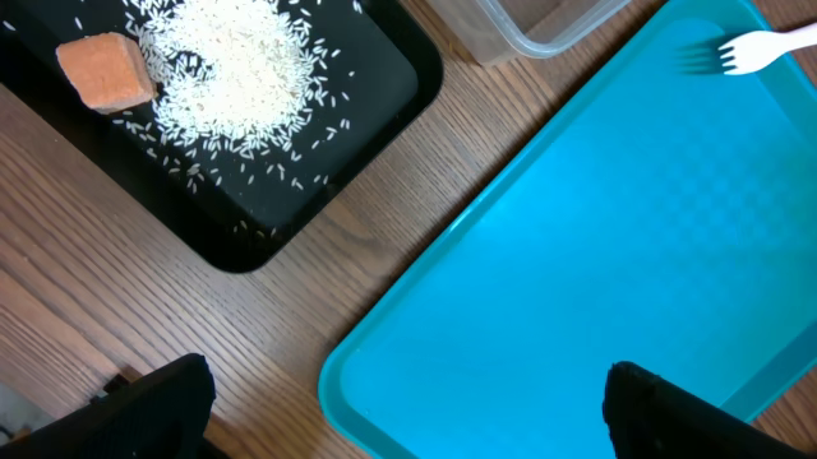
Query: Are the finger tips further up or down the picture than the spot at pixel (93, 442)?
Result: up
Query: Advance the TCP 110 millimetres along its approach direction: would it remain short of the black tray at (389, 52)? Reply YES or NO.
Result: YES
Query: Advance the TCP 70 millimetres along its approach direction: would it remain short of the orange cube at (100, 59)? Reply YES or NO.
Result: YES
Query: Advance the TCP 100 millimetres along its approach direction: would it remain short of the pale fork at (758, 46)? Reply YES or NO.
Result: YES
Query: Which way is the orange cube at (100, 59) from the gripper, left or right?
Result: left
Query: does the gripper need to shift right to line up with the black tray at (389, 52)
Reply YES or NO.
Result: NO
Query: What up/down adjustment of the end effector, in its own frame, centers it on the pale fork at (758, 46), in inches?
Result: up 2.5 inches
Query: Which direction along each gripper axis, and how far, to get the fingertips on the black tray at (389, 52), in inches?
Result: left 0.5 inches, up 2.3 inches, forward 8.8 inches
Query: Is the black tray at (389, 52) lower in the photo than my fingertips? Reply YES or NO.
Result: NO
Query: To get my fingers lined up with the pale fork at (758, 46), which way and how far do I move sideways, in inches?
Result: right 9.1 inches
